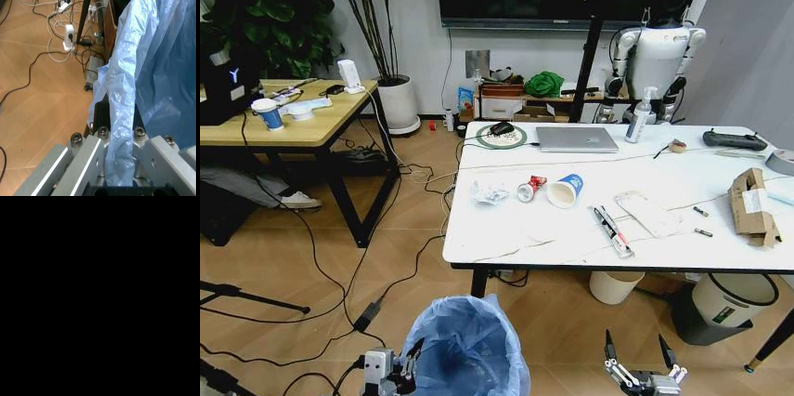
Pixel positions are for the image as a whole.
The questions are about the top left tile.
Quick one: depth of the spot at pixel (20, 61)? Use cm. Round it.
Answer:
106
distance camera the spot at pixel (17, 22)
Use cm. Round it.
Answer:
127
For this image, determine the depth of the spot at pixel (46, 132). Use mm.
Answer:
843
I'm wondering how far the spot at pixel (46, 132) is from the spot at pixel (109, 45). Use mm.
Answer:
718
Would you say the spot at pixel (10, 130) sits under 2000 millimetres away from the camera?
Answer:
Yes.
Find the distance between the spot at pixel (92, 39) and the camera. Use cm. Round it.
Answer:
142
